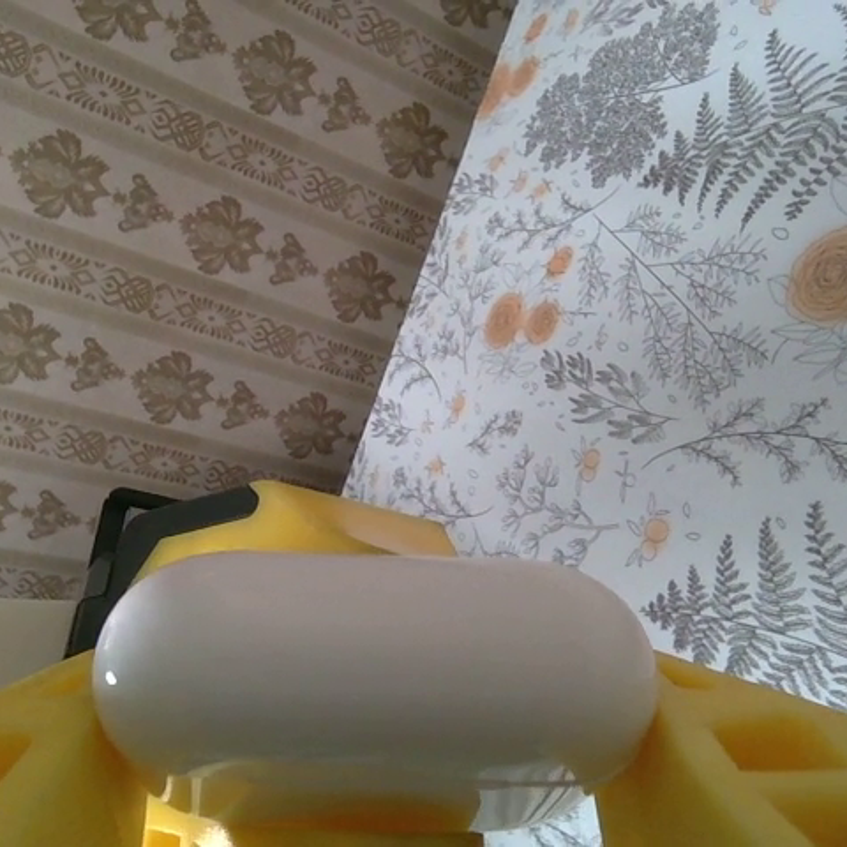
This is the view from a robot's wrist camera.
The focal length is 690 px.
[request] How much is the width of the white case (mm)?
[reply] Roughly 25 millimetres.
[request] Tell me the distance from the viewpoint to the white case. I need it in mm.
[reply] Roughly 64 millimetres.
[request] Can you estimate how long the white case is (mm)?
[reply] Roughly 55 millimetres.
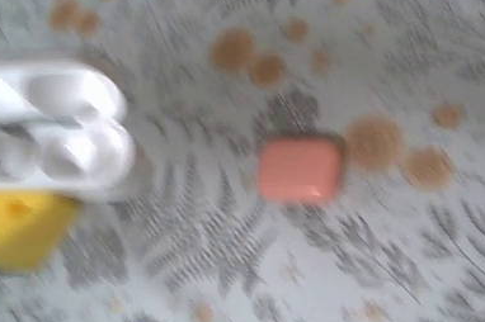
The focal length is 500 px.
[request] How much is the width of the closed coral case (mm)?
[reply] Roughly 57 millimetres.
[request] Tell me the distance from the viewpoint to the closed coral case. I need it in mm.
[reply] Roughly 333 millimetres.
